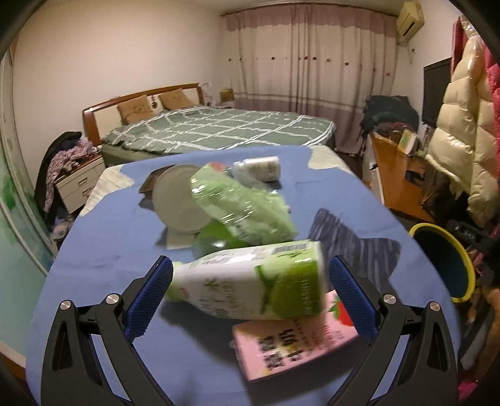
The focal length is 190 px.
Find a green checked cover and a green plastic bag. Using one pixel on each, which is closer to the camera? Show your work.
Green checked cover: at (218, 128), depth ≈ 155.5 cm
Green plastic bag: at (240, 209), depth ≈ 19.4 cm
Depths: 19.4 < 155.5
Answer: green plastic bag
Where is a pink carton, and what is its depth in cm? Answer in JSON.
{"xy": [293, 347], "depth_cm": 10.7}
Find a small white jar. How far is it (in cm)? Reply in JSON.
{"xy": [259, 168], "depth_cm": 34.1}
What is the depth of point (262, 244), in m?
0.190
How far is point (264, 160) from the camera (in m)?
0.345
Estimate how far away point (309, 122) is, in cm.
170.2
